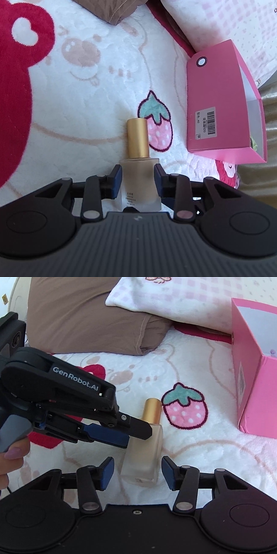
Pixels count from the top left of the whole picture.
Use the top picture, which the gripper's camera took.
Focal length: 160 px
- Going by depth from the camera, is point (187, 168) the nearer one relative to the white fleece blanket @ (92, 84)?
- No
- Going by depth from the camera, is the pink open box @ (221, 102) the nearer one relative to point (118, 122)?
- No
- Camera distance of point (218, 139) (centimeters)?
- It's roughly 21.4 cm from the lens.
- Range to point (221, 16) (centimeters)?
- That's 20.2 cm.
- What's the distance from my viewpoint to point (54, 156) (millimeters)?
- About 128 mm.
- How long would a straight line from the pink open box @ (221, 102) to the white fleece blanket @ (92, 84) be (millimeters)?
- Estimated: 188 mm.
